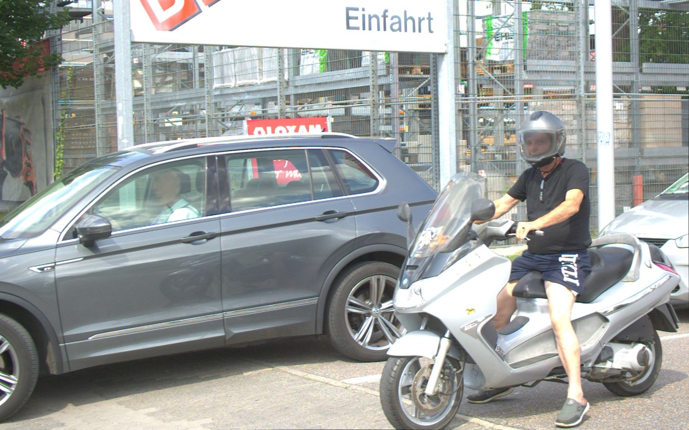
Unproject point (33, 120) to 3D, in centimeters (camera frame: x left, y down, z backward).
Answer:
(731, -213, -2913)

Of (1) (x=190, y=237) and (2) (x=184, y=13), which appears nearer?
(1) (x=190, y=237)

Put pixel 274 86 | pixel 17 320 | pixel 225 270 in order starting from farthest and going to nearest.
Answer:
pixel 274 86 > pixel 225 270 > pixel 17 320

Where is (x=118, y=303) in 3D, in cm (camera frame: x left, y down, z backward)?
(141, 58, -776)

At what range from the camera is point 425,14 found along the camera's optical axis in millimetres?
14272

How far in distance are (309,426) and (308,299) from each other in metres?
1.55

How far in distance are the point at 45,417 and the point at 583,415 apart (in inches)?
133

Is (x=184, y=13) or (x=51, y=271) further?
(x=184, y=13)

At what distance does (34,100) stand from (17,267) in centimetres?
2207

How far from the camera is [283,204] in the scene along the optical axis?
9299mm

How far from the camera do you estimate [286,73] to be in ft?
61.4

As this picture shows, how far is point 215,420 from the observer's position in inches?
281

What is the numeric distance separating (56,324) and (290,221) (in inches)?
65.7

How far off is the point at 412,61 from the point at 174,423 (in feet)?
36.4

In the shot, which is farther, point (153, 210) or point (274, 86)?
point (274, 86)

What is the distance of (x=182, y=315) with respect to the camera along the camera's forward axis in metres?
7.92

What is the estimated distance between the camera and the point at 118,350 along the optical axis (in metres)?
7.75

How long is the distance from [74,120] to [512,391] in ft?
69.2

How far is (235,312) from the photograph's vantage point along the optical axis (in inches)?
319

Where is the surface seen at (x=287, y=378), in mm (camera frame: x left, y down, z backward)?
(355, 1098, -8071)

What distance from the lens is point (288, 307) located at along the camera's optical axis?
815cm

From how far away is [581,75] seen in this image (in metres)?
17.6

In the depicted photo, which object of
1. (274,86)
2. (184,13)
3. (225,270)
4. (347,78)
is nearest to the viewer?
(225,270)
